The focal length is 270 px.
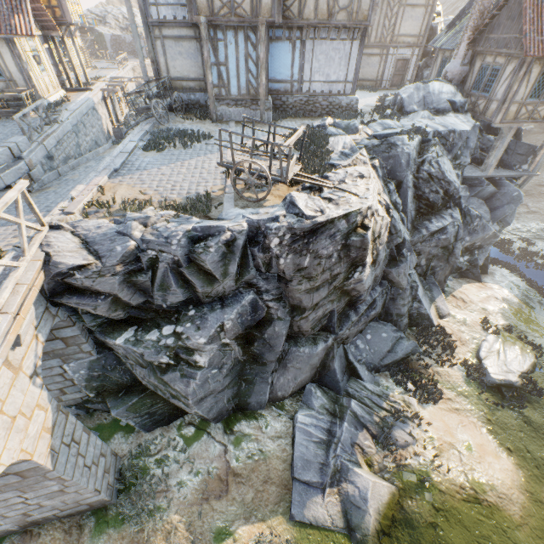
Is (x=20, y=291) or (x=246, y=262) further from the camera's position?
(x=246, y=262)

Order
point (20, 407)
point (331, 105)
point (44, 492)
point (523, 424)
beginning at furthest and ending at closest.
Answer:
point (331, 105), point (523, 424), point (44, 492), point (20, 407)

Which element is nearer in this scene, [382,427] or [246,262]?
[246,262]

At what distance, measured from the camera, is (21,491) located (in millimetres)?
5504

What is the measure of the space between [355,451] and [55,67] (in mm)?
29743

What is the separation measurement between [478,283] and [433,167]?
10.0m

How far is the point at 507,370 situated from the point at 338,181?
1200 centimetres

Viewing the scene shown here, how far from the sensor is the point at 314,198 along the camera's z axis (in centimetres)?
732

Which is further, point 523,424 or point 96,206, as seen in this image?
point 523,424

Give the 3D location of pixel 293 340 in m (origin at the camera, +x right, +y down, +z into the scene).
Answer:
(0.72, 2.28, 9.07)

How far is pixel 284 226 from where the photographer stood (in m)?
6.58

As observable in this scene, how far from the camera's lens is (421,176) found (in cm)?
1244

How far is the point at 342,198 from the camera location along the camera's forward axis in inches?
292

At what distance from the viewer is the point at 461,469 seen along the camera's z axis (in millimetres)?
9172

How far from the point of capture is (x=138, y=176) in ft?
29.9

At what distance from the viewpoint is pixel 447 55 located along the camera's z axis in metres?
19.3

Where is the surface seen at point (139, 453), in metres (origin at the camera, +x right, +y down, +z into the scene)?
(-4.10, 5.63, 8.44)

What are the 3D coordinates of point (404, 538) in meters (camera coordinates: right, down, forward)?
(3.77, 7.60, 7.76)

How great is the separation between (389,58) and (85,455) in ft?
102

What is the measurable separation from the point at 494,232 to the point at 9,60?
29.1 meters

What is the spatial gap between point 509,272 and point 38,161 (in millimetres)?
28761

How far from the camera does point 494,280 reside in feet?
61.1

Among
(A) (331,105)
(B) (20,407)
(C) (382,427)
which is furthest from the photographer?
(A) (331,105)
